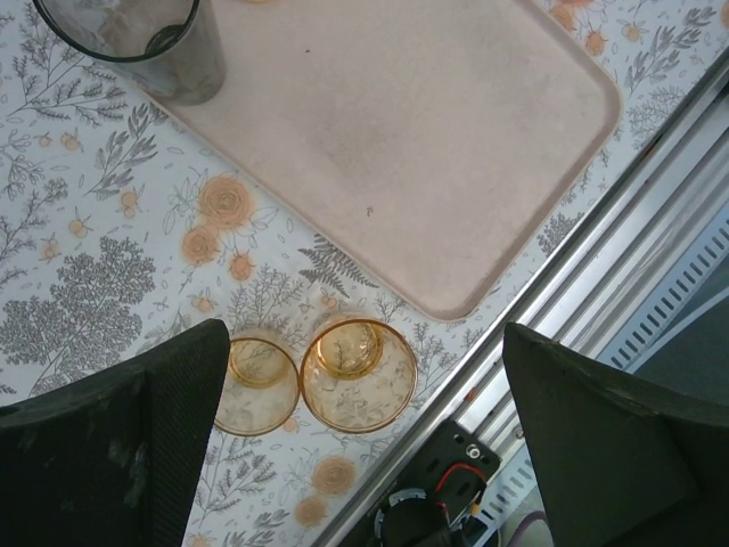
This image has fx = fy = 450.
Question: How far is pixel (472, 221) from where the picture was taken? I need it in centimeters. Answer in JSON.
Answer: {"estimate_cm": 40.1}

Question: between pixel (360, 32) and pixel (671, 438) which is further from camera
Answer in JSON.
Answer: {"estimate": "pixel (360, 32)"}

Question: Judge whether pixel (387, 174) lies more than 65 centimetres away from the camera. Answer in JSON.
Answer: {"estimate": false}

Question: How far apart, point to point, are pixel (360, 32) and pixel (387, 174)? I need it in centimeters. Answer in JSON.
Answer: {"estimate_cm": 12.0}

